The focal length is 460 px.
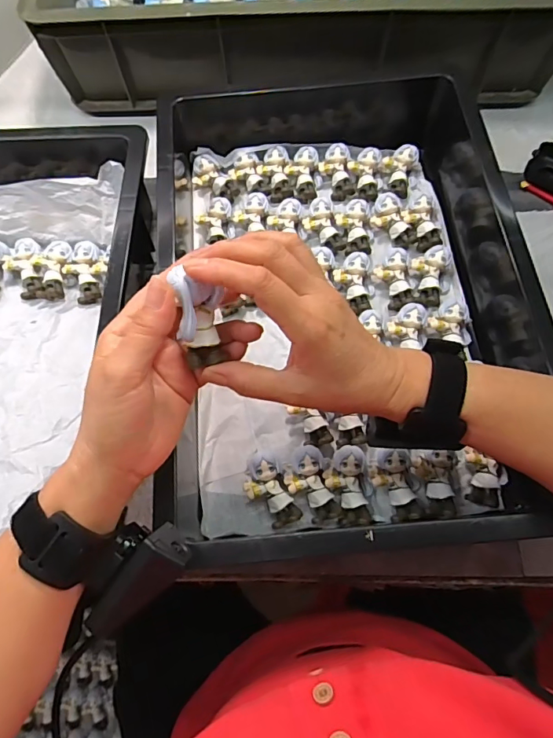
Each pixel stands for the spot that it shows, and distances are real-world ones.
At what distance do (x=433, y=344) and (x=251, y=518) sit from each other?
0.666 feet

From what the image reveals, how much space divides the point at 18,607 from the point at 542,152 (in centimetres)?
58.6

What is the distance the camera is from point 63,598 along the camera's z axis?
0.828ft

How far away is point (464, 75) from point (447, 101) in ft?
0.204

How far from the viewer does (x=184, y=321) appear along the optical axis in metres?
0.251

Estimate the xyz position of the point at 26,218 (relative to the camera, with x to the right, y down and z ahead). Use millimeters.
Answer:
(-247, -148, 444)

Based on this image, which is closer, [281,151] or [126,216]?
[126,216]

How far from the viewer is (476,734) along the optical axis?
8.22 inches

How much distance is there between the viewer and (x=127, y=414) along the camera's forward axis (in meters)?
0.237

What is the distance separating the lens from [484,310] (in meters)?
0.433

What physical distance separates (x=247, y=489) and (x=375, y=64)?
0.462 meters

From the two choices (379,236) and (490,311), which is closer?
(490,311)

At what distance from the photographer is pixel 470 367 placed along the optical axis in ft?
0.959

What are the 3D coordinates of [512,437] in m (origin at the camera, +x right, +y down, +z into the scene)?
(0.139, 0.040, 0.273)

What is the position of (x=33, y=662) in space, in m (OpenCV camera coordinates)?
(-0.132, 0.159, 0.246)

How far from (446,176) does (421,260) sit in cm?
11.9

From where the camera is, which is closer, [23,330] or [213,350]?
[213,350]

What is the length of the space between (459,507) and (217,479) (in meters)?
0.202

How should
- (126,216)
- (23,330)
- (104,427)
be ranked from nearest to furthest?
1. (104,427)
2. (126,216)
3. (23,330)

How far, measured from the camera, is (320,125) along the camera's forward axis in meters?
0.508

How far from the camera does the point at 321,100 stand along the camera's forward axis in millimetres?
527

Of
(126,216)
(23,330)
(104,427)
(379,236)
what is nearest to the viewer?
(104,427)

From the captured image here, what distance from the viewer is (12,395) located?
1.289ft
